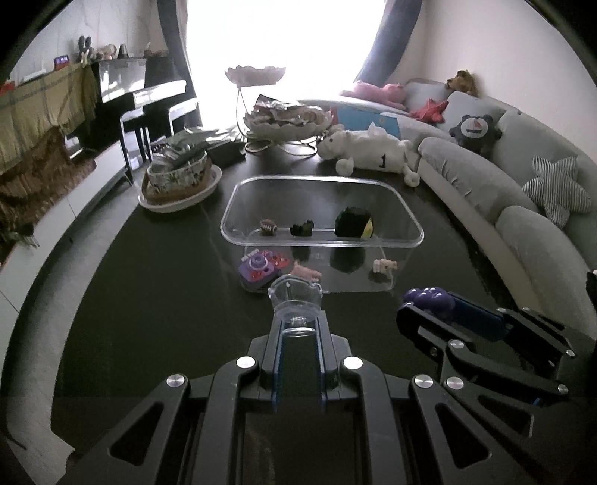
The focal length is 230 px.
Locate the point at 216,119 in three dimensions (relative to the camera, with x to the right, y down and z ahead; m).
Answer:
(-1.009, -1.719, 2.319)

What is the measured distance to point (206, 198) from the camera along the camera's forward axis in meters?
0.46

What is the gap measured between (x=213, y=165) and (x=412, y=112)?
2.07 metres

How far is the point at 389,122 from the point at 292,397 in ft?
2.81

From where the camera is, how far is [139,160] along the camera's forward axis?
5.756ft

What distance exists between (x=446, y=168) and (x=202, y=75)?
2673 mm

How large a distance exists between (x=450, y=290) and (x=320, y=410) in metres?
0.27

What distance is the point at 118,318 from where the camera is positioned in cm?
24.6

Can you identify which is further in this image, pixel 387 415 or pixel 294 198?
pixel 294 198

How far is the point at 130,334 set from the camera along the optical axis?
0.767 feet

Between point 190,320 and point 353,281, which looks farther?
point 353,281

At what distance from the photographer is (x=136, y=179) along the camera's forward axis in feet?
4.89

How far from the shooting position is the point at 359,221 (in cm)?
32.1

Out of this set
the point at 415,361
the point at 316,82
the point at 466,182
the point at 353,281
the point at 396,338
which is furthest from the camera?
the point at 316,82

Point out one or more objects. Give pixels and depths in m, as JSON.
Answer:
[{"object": "purple toy", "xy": [429, 297], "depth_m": 0.122}, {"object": "white tiered stand", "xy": [287, 123], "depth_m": 0.555}, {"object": "grey sofa", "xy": [485, 187], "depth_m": 0.696}, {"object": "white plate", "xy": [182, 203], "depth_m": 0.415}, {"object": "counter", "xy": [157, 284], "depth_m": 0.296}, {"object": "white plush animal", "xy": [373, 147], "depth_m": 0.556}]

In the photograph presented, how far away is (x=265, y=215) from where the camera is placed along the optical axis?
1.218 ft

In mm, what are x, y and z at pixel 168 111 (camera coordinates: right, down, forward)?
(-1133, -1279, 1446)

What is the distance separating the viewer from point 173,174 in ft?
1.32
